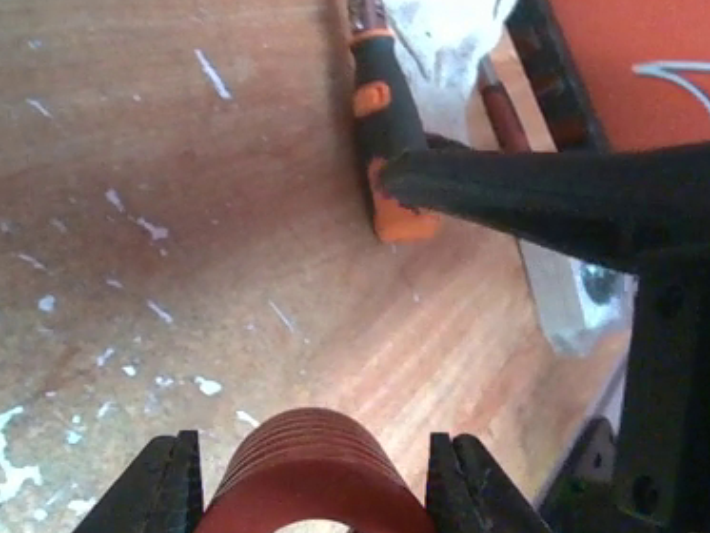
Q1. I'd like to know the distance between the spot at x=29, y=326 and the spot at x=162, y=427.
A) 16.0 inches
B) 4.6 inches
C) 8.6 inches
D) 2.5 inches
A1. D

Q2. Check: the spot at x=162, y=427 nearer than 5 inches to camera?
A) No
B) Yes
A2. A

Q3. As seen in the photo, which lies farther from the camera: the spot at x=29, y=326 or the spot at x=172, y=240?
A) the spot at x=172, y=240
B) the spot at x=29, y=326
A3. A

Q4. Give me the depth of the spot at x=402, y=244.
A) 9.6 inches
B) 16.9 inches
A4. B

Q5. How do the spot at x=88, y=372 and the spot at x=236, y=86 compare, which is closer to the camera?
A) the spot at x=88, y=372
B) the spot at x=236, y=86
A5. A

Q6. What distance is the spot at x=665, y=480 from the camera at?
A) 3.0 inches
B) 5.8 inches
A6. B

Q7. What is the distance between the spot at x=88, y=372 and the spot at x=236, y=86, measured point to point?
A) 6.3 inches
B) 26.2 inches
C) 3.1 inches
D) 12.8 inches
A7. A

